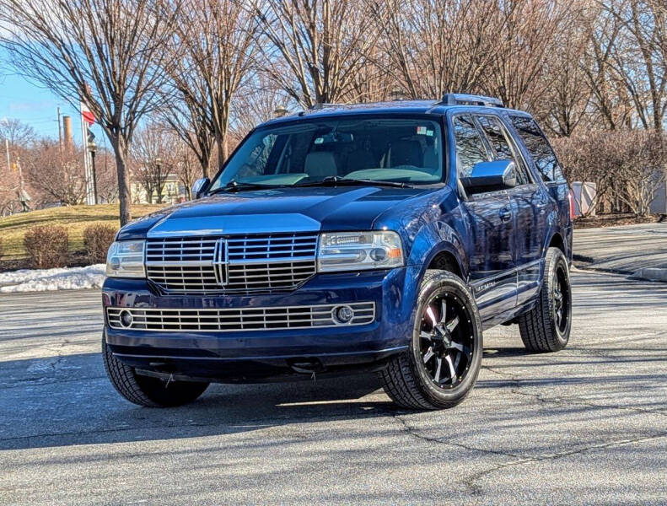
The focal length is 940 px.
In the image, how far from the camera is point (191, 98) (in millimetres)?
24078

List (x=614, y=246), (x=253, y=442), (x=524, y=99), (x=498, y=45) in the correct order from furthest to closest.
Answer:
(x=524, y=99) > (x=498, y=45) > (x=614, y=246) > (x=253, y=442)

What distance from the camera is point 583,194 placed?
2828 centimetres

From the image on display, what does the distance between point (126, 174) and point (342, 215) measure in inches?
655

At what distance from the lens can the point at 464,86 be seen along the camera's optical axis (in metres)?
23.5

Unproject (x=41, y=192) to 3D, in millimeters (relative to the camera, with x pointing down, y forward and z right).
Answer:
(-4364, 68125, -21120)

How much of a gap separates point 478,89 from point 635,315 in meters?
19.0

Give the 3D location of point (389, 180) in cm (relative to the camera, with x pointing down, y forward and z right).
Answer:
(-49, 635, 38)

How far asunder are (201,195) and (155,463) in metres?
2.57

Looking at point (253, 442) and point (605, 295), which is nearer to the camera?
point (253, 442)

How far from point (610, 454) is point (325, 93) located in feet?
56.5

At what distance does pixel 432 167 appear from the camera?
649 cm

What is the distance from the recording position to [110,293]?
580cm

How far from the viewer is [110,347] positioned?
594 centimetres

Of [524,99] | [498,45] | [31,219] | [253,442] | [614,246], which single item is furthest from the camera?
[31,219]

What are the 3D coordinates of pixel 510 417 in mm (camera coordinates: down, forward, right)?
(976, 5602, 1054)

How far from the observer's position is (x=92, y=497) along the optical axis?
4352 millimetres

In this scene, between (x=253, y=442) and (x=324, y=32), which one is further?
(x=324, y=32)

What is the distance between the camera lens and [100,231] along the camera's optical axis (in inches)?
878

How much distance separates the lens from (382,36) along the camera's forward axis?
74.3 feet

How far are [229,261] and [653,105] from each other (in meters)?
37.9

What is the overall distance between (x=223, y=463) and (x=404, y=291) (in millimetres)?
1403

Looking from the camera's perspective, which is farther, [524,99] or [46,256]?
[524,99]
